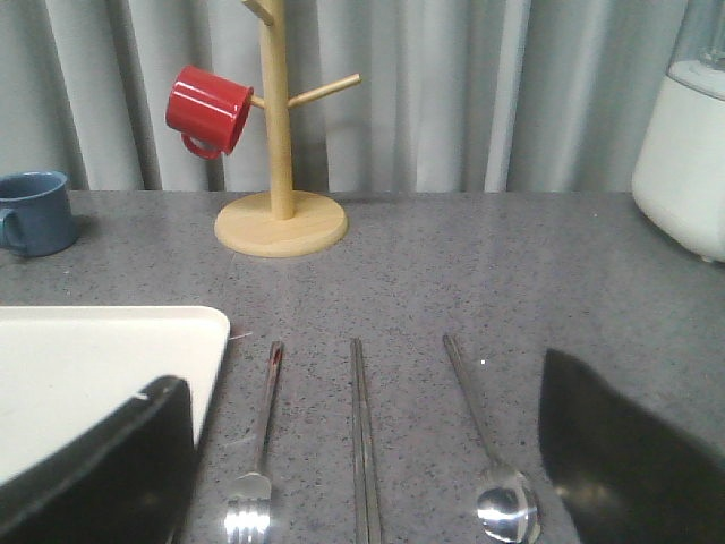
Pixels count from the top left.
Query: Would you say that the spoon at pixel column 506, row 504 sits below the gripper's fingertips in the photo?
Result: yes
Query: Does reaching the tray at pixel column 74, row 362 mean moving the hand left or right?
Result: left
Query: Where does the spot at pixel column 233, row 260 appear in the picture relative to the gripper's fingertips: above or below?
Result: above
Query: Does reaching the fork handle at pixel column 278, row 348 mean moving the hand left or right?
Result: left
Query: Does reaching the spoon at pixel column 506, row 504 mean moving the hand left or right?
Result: right
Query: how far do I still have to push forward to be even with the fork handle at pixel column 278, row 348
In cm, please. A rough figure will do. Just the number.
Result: 30
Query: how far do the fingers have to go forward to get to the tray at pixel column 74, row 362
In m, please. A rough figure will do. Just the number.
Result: 0.28
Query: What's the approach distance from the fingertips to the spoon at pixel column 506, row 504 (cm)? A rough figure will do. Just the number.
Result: 16
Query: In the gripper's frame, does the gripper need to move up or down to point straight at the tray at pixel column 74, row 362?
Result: down
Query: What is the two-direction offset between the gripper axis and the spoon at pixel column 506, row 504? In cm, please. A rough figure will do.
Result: right: 8 / down: 18
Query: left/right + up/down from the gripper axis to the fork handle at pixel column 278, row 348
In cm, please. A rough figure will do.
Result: left: 7 / down: 15
